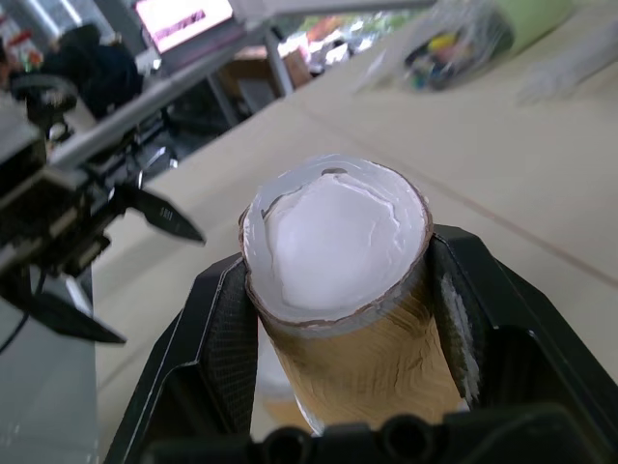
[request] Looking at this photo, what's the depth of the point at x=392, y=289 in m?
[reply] 0.076 metres
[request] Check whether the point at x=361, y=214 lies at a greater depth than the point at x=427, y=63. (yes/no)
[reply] no
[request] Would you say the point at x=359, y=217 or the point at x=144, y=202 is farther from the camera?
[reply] the point at x=144, y=202
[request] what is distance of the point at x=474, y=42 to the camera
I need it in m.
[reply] 0.458 metres
